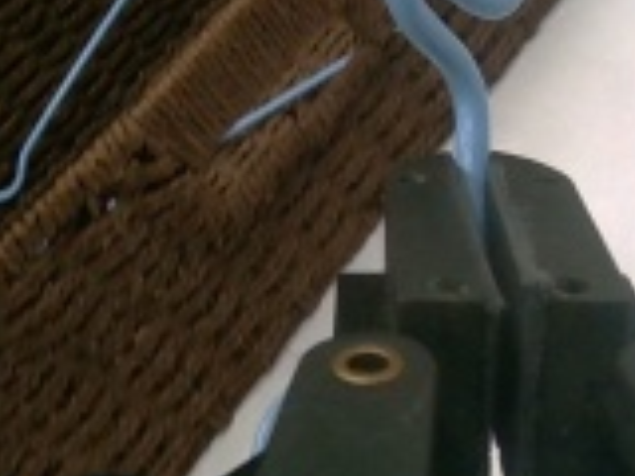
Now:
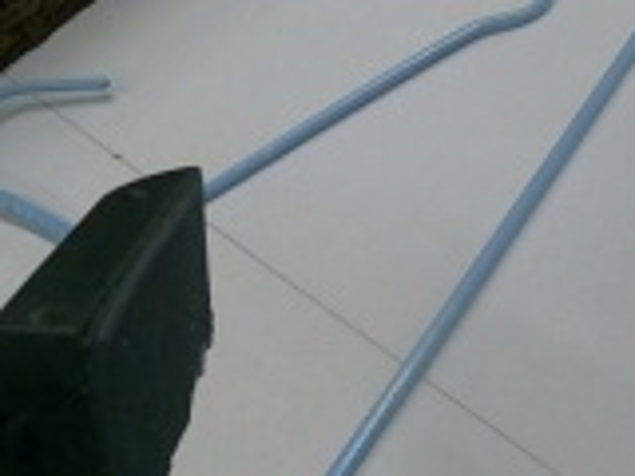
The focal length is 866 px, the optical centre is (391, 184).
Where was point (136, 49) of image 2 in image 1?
hidden
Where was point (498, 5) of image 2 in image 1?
out of view
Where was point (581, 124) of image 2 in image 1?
out of view
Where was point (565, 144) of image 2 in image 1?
out of view
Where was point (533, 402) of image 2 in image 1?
out of view
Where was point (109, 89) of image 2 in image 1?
hidden
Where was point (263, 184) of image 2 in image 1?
out of view
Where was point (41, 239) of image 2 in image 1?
out of view
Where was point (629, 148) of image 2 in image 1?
out of view
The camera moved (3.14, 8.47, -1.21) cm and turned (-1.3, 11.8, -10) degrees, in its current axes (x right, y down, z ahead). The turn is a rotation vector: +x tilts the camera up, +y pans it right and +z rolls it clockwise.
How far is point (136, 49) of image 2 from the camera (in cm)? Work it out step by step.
Match in image 1: hidden, so can't triangulate
Depth ≈ 31.6 cm
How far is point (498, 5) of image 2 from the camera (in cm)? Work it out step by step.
Match in image 1: out of view, so can't triangulate
Depth ≈ 27.9 cm
